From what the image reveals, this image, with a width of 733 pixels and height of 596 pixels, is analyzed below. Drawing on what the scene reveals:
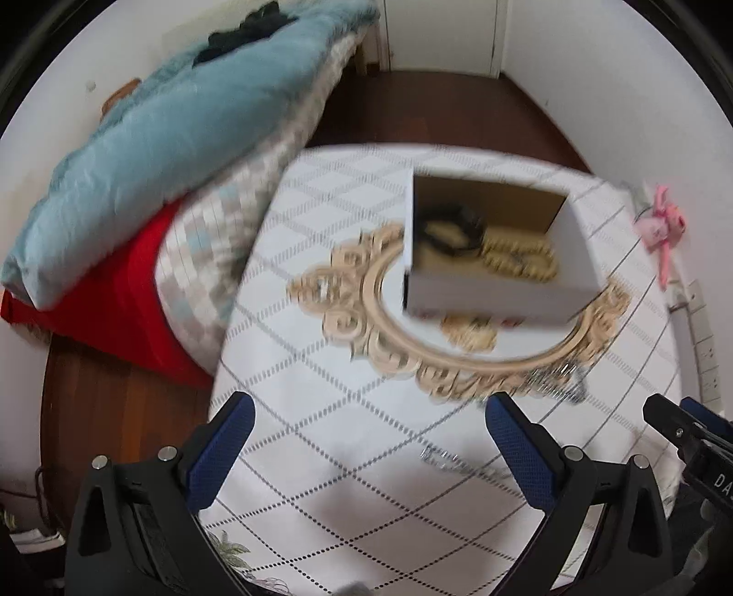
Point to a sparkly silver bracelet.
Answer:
(556,383)

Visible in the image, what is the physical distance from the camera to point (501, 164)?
1.122 ft

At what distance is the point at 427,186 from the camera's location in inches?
10.08

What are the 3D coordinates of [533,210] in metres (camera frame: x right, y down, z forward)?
(0.182, -0.111, 0.256)

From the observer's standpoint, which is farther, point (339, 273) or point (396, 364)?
point (339, 273)

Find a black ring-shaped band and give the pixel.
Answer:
(451, 226)

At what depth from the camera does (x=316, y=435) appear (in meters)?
0.222

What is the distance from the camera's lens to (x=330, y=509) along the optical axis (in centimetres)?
19.4

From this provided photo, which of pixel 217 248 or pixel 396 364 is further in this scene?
pixel 217 248

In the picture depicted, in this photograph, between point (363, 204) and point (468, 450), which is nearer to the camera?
point (468, 450)

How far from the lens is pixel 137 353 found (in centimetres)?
39.8

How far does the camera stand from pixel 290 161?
427mm

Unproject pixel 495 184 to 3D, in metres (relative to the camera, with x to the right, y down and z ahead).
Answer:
(0.126, -0.126, 0.239)

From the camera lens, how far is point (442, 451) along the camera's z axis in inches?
8.16

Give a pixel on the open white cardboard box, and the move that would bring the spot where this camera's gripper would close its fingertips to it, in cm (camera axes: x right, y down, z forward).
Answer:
(495, 298), offset (10.6, -4.6, 8.7)

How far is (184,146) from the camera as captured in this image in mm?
259

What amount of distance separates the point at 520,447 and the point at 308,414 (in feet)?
0.626

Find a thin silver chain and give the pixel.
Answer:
(451,461)

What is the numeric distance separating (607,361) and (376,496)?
26.9 centimetres

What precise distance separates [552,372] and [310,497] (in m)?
0.246

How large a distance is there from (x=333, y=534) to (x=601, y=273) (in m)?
0.321
